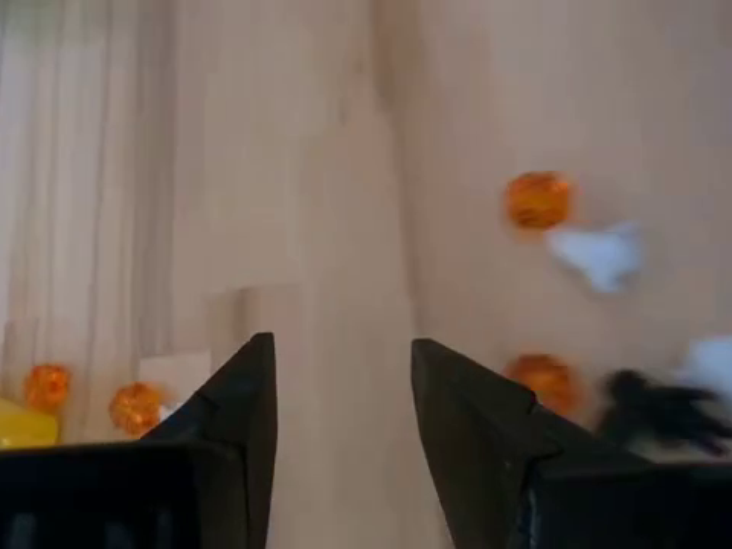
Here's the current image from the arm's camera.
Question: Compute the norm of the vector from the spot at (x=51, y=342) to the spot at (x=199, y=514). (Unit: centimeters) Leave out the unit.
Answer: 25.6

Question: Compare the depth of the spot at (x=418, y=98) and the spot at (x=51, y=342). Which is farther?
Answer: spot at (x=51, y=342)

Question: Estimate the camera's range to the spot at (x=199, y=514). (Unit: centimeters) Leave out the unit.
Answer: 4.1

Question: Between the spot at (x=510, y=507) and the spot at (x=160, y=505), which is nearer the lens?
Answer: spot at (x=160, y=505)

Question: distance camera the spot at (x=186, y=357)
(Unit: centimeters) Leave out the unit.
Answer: 21.8

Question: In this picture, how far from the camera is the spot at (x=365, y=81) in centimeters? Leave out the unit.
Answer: 22.0

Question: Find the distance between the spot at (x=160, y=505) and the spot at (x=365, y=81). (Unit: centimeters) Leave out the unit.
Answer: 21.3

